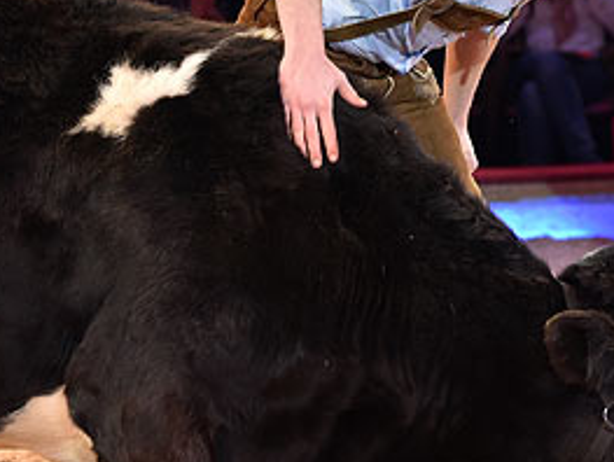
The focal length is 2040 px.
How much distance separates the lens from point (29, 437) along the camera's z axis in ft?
14.1

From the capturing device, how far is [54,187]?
4154 millimetres

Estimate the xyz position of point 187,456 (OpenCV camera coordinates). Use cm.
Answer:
(-23, 44, 397)

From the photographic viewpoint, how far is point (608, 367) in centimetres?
420

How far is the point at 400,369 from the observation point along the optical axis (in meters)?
4.18

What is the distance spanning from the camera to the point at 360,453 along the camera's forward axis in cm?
423

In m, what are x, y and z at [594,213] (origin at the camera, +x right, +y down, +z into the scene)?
(1.32, -0.08, 9.50)

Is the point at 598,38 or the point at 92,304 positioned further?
the point at 598,38

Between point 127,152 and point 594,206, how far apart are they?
5.62 meters

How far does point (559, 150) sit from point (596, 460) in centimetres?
609

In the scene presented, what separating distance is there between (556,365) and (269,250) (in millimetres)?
622

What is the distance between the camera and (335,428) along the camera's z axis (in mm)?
4170

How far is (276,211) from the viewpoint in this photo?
4.09m

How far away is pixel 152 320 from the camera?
157 inches

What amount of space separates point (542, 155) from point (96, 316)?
6.35m

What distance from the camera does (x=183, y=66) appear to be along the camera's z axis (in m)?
4.26

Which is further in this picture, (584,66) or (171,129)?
(584,66)

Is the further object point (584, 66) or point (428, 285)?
point (584, 66)

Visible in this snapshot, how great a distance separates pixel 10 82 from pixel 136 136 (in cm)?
35

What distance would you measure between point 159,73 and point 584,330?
102 cm

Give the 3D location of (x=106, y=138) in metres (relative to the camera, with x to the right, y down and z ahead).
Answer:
(-0.41, -0.19, 4.16)
